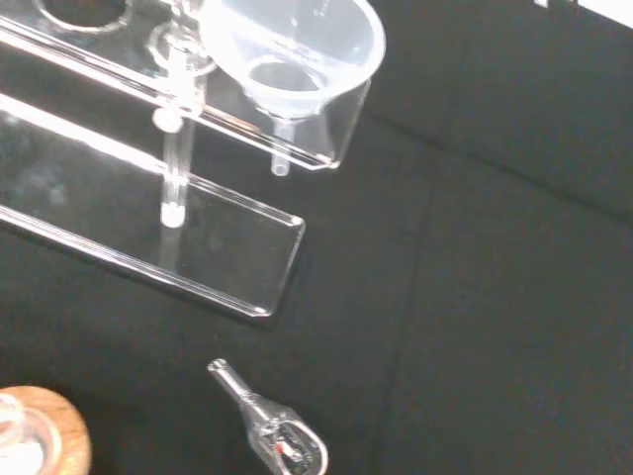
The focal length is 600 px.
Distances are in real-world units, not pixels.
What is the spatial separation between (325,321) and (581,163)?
0.358m

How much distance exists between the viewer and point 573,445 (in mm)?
487

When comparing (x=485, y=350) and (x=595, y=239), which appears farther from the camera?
(x=595, y=239)

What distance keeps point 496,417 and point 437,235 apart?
166 millimetres

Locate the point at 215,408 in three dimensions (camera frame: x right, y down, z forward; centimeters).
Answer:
(-7.3, 11.9, 42.6)

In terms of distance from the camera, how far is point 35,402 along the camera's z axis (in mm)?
365

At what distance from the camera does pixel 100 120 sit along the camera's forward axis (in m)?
0.518

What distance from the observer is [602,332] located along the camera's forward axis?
552 mm

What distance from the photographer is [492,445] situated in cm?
46.8

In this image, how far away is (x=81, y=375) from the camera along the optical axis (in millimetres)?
414

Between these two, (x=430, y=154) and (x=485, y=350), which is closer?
(x=485, y=350)

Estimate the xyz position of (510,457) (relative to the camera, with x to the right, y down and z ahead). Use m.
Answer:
(0.147, 0.168, 0.468)

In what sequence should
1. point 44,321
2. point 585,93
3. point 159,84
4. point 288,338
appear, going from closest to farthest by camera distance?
point 159,84, point 44,321, point 288,338, point 585,93

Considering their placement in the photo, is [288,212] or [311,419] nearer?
[311,419]

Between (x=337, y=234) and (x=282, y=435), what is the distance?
0.606ft

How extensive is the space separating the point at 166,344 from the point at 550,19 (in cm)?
63.8

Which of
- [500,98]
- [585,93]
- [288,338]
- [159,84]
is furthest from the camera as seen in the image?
[585,93]

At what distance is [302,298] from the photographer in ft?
1.597

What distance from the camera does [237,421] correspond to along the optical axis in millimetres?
426

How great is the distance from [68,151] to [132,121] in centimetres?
6.1

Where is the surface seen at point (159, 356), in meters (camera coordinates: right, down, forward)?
(-0.114, 0.085, 0.434)

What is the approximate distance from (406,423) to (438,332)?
3.28 inches

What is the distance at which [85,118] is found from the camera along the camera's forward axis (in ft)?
1.689
